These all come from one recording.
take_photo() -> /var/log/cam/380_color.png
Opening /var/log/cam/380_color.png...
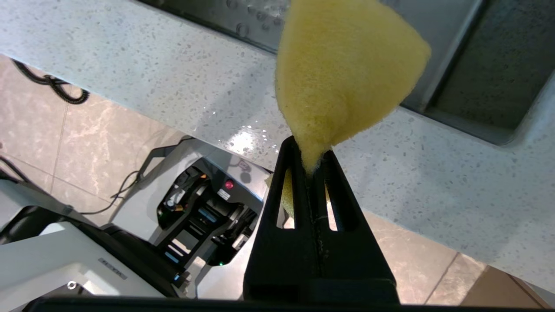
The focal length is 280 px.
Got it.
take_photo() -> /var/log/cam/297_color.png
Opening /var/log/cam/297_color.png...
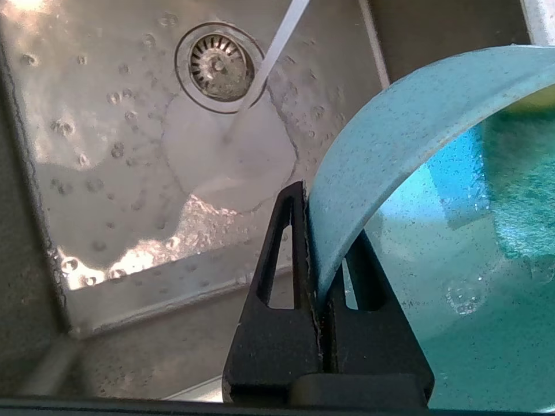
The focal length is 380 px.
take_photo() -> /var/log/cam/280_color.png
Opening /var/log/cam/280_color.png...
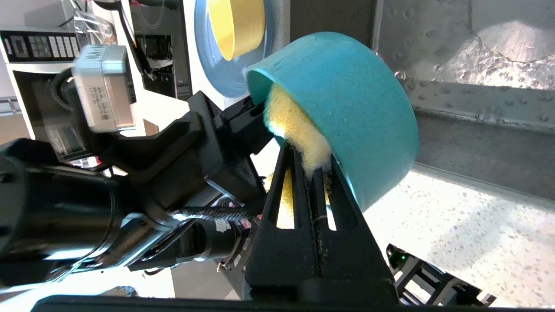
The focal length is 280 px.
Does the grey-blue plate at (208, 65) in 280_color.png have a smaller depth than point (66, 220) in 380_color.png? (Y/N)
N
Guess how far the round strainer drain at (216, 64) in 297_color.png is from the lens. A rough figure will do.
49 cm
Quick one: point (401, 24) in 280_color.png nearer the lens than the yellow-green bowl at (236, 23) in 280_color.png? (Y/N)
N
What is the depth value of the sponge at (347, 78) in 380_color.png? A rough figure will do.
10 cm
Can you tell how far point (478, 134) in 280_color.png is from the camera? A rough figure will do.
38 cm
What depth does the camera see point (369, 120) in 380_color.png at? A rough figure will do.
11 cm
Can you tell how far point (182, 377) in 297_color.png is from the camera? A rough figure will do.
27 cm
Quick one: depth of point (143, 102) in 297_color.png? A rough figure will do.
45 cm
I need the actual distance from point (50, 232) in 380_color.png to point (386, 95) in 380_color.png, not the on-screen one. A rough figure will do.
43 cm
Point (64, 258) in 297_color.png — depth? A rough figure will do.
39 cm
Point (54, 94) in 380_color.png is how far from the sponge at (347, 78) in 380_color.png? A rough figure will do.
163 cm
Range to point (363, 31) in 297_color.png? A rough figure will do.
56 cm
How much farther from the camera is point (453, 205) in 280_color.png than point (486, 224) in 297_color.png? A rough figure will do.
10 cm
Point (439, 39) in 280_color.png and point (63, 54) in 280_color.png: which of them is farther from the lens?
point (63, 54) in 280_color.png
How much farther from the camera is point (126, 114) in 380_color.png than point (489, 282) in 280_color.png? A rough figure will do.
100 cm
